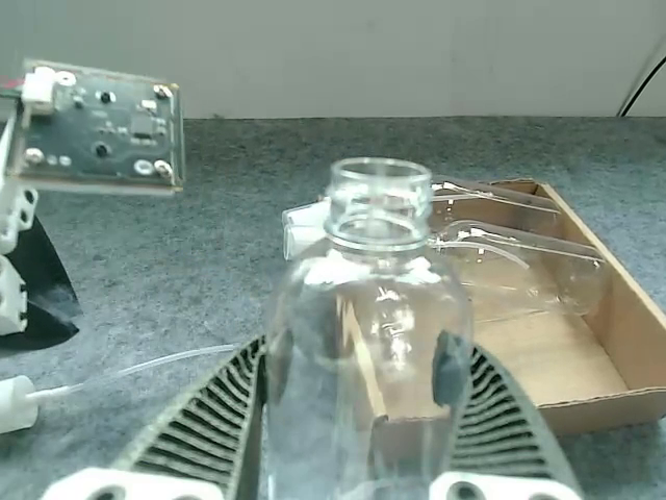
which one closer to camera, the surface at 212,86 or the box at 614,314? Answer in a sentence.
That's the box at 614,314.

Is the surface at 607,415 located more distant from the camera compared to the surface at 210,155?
no

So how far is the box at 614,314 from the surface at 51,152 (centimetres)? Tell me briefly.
Best guess: 26.6 centimeters.

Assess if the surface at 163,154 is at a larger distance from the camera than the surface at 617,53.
no

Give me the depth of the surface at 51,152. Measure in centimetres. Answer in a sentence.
The surface at 51,152 sits about 12.7 centimeters away.

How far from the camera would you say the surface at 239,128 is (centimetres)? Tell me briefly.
Approximately 44.5 centimeters.

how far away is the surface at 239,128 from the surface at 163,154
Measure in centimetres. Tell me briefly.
32.7 centimeters or so.

